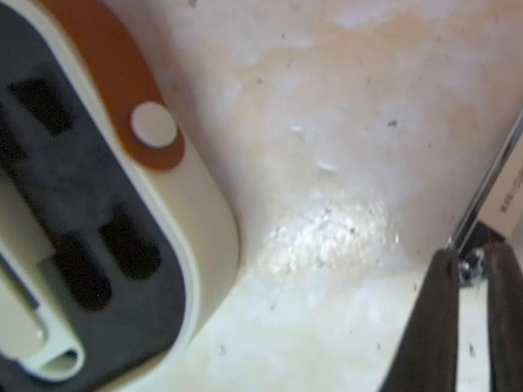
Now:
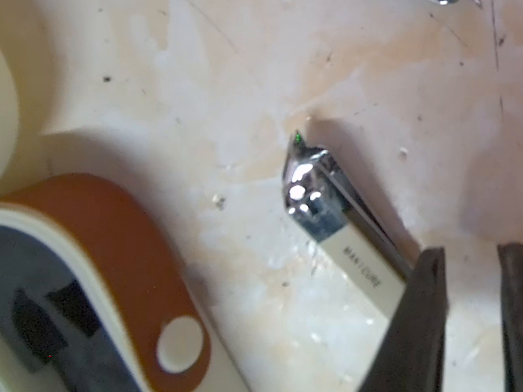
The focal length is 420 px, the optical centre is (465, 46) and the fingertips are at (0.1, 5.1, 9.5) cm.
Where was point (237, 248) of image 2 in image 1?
[211, 47]
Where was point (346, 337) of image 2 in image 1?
[324, 129]
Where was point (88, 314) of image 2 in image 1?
[54, 104]
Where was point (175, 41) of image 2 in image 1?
out of view
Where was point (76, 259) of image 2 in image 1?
[47, 27]
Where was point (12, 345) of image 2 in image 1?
out of view
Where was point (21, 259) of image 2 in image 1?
out of view
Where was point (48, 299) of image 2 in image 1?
[9, 91]
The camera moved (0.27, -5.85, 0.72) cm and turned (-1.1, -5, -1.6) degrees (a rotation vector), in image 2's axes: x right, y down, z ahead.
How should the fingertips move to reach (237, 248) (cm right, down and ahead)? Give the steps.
In image 1: (211, 47)
Lens distortion: small
With the camera's turn undone = (211, 47) rotated by (1.1, 5, 1.6) degrees = (259, 33)
Disparity in y = 33 − 248 = -215 px
Pixels from centre = 33 − 46 = -13 px
Depth = (focal length × move down − pixels from centre × move ahead) / disparity = (420 × (-5.85) − (-13) × 0.72) / (-215) = (-2457 − (-9.36)) / (-215) = -2447.64 / (-215) = 11.4 cm
Right of the camera ≈ -6.2 cm
Down from the camera ≈ 5.1 cm
Offset = (right, down, depth) − fingertips = (-6.2, 5.1, 11.4) − (0.1, 5.1, 9.5) = (-6.3, 0.0, 1.9) cm
Between the fingers? no
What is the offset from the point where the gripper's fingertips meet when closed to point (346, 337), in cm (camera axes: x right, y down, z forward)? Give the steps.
In image 1: (324, 129)
Lens distortion: small
With the camera's turn undone = (324, 129) rotated by (1.1, 5, 1.6) degrees = (362, 115)
Disparity in y = 115 − 337 = -222 px
Pixels from centre = 115 − 46 = 69 px
Depth = (focal length × move down − pixels from centre × move ahead) / disparity = (420 × (-5.85) − 69 × 0.72) / (-222) = (-2457 − 49.68) / (-222) = -2506.68 / (-222) = 11.3 cm
Right of the camera ≈ -3.2 cm
Down from the camera ≈ 7.3 cm
Offset = (right, down, depth) − fingertips = (-3.2, 7.3, 11.3) − (0.1, 5.1, 9.5) = (-3.3, 2.2, 1.8) cm
Between the fingers? no
